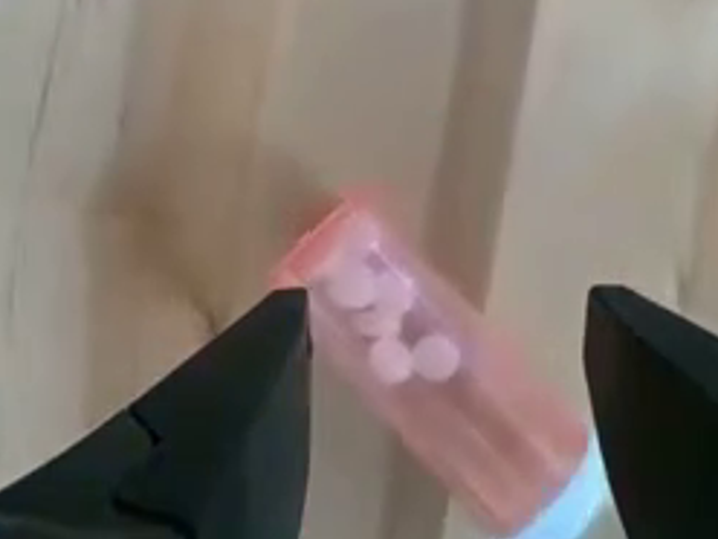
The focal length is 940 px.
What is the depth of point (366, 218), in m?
0.160
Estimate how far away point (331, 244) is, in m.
0.160
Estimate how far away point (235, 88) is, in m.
0.159
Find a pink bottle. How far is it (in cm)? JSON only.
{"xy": [493, 433], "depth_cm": 16.2}
